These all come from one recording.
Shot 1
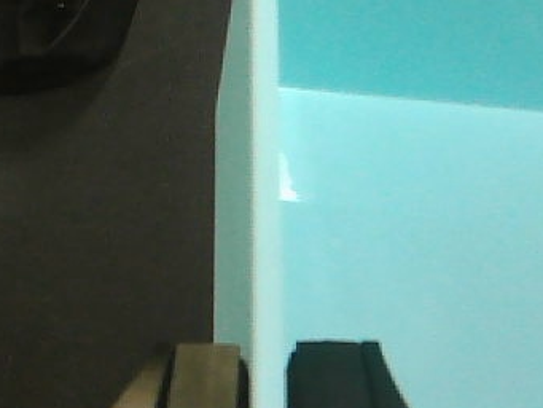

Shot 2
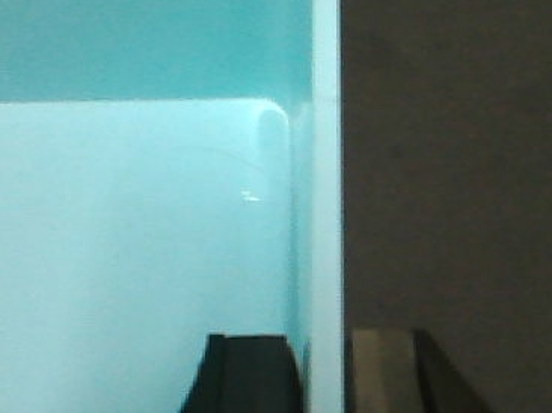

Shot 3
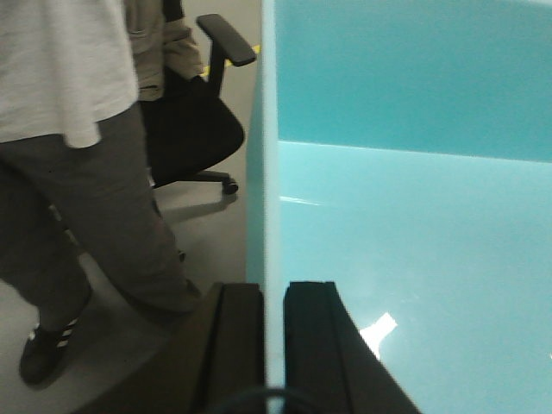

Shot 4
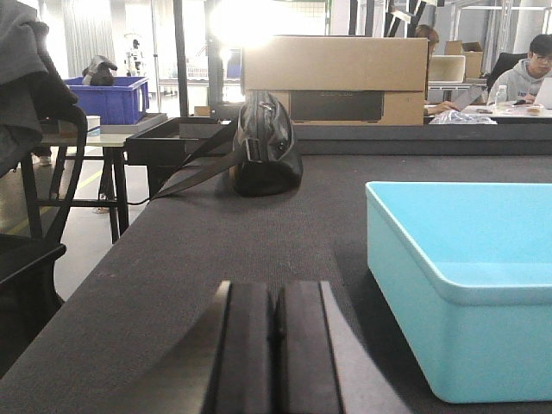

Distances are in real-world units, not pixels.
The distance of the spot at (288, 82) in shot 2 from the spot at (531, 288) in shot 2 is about 330 mm.
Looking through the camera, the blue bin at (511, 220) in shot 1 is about 242 mm away.
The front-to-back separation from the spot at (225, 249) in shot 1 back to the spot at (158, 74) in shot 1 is 543 mm.
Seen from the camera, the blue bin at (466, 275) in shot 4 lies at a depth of 479 mm.
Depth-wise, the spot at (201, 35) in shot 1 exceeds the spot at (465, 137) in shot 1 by 503 mm.
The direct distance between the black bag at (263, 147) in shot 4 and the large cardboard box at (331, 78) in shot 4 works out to 401 mm.
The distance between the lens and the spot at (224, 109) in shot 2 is 239 mm.
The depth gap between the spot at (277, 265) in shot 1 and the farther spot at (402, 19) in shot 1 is 112 mm.
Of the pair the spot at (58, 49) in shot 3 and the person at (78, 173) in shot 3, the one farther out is the person at (78, 173) in shot 3.
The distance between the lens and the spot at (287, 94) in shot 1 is 252 mm.
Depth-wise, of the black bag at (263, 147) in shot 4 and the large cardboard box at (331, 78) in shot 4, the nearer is the black bag.
